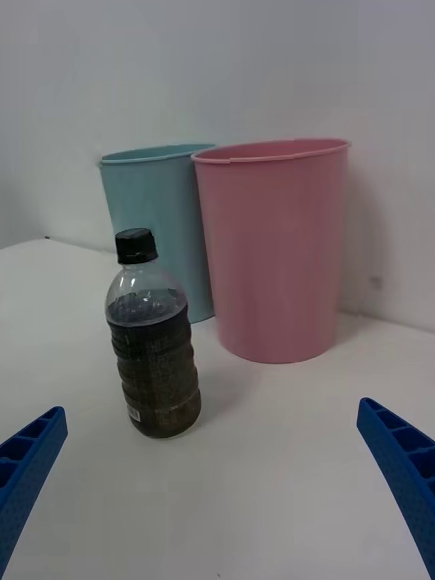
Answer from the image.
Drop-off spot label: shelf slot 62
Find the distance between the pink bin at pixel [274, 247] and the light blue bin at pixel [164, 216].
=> about 155 mm
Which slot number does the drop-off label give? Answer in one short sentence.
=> The label gives slot 62.
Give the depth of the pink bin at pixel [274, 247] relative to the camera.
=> about 385 mm
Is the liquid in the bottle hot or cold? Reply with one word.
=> Unknown
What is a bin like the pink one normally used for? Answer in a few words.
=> Holding trash
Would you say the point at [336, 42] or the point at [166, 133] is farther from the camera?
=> the point at [166, 133]
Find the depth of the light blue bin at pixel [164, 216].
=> about 473 mm
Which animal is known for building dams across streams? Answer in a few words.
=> The beaver
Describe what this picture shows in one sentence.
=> A clear bottle of dark liquid stands on a white surface in front of two open bins, one pink and one light blue, with blue gripper fingers at the sides.
